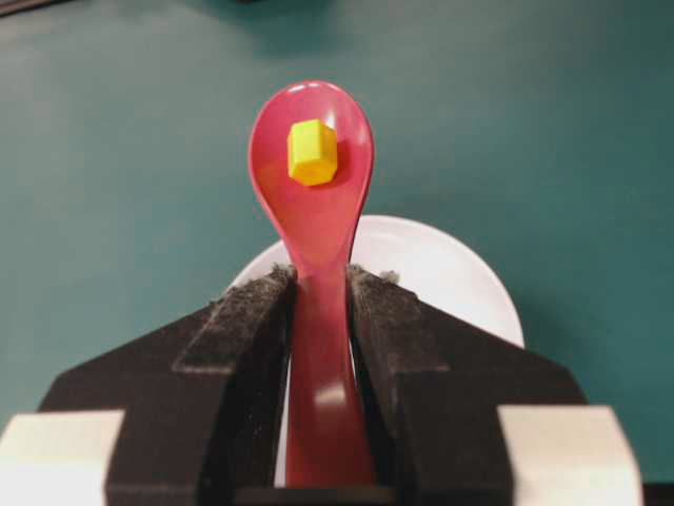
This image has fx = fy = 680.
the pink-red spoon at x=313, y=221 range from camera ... 17.4 cm
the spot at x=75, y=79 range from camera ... 54.7 cm
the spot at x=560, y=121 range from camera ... 44.7 cm
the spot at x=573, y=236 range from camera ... 40.6 cm
